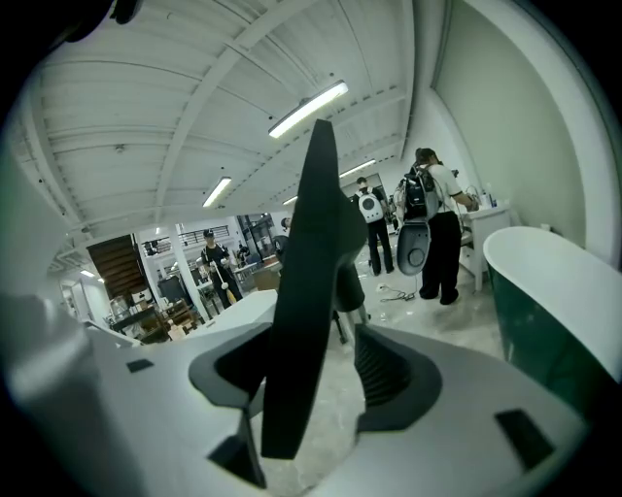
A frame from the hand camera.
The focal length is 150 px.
Relative to the camera, is the point at <263, 234> farther off than the point at <339, 135>?
Answer: yes
When you look at this picture and think about how far things are from the camera, which would you say is nearer, the point at <241, 146> or the point at <409, 318>?
Answer: point at <409, 318>
Which one's further back, the point at <277, 279> or the point at <202, 139>?
Answer: point at <277, 279>
How far is the point at <231, 146> from me, looking through this camera? Give it in m. Digits only.
Answer: 1.9
